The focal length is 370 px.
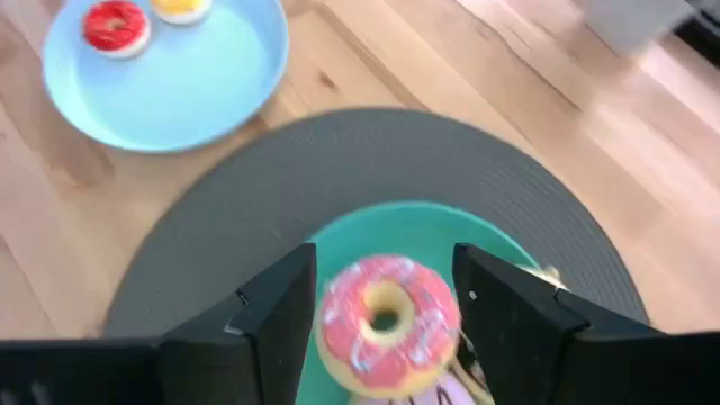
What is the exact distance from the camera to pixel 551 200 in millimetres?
282

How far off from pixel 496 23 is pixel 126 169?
0.332m

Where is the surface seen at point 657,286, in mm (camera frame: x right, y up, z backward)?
(223, -64, -270)

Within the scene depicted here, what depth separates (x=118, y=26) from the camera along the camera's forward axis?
288mm

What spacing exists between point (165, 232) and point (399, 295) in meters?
0.171

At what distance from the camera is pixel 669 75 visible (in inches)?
12.70

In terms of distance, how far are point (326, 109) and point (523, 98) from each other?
16.5cm

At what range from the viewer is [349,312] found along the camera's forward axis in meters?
0.210

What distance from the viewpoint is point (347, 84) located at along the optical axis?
30.1cm

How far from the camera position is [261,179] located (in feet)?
0.898

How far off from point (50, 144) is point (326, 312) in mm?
251

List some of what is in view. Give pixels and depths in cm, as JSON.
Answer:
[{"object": "pink donut", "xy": [387, 318], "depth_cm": 21.9}]

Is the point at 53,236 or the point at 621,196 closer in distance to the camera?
the point at 53,236

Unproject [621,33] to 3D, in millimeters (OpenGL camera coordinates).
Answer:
(219, 140, -302)

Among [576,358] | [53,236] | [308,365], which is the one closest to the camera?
[576,358]

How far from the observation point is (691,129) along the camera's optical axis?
0.310 meters

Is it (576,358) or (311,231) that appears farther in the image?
(311,231)

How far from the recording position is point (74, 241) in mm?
257
